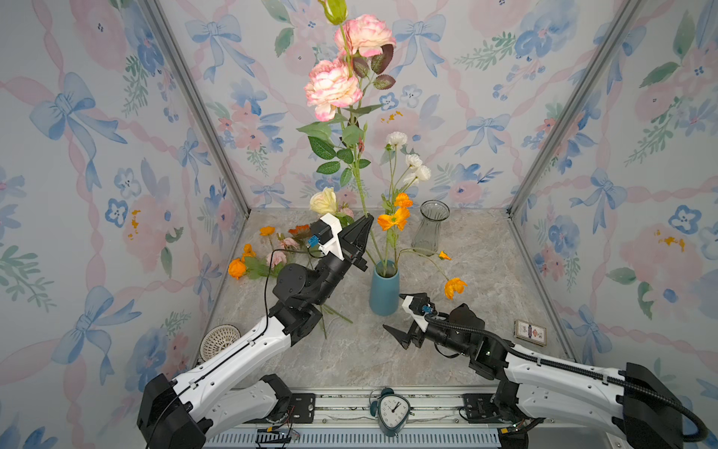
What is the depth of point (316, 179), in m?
1.147
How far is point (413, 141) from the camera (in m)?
1.021
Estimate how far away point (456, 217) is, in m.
1.213
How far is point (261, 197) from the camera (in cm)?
122.2
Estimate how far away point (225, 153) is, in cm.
104.2
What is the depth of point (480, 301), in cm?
96.6
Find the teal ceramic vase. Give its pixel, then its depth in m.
(385, 279), 0.774 m
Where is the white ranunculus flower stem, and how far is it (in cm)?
(413, 170), 76.9 cm
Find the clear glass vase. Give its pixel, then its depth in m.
(425, 240), 1.114 m
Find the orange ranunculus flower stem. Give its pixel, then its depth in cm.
(238, 267), 99.6 cm
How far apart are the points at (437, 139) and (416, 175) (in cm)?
33.0
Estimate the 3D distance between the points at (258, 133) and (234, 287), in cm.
55.6
